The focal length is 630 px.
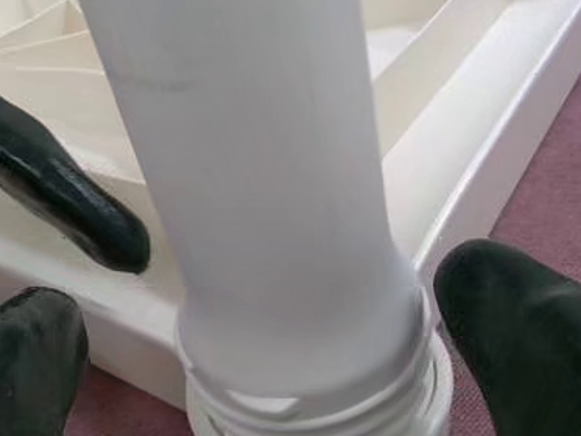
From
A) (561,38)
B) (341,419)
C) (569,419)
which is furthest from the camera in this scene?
(561,38)

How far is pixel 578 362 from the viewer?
72 millimetres

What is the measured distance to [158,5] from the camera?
7.2cm

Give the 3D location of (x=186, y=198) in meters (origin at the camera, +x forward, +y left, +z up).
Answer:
(0.087, 0.015, 0.003)

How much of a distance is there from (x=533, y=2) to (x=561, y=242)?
17.2 cm

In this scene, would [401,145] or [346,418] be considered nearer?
[346,418]

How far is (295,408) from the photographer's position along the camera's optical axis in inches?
3.85

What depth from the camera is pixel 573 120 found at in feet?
0.749

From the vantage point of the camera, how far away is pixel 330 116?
8.0 centimetres

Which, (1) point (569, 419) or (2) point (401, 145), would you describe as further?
(2) point (401, 145)

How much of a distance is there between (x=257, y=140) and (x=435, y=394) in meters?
0.062

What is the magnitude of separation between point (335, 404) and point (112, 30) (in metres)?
0.063

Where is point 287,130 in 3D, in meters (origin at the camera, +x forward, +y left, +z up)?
(0.077, 0.001, 0.011)

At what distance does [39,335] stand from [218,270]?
0.027m

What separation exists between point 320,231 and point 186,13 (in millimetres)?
34

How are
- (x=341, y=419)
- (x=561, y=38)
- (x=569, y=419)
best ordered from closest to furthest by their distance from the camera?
(x=569, y=419) < (x=341, y=419) < (x=561, y=38)

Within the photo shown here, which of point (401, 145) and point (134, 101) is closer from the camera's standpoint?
point (134, 101)

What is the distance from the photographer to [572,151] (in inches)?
8.44

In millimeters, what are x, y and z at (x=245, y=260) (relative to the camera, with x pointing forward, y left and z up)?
(90, 7, -6)

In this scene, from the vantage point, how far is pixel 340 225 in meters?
0.090

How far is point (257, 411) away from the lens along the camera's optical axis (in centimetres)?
9.9

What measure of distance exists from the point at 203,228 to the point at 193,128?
1.6cm

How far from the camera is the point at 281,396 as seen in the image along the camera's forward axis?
3.86 inches
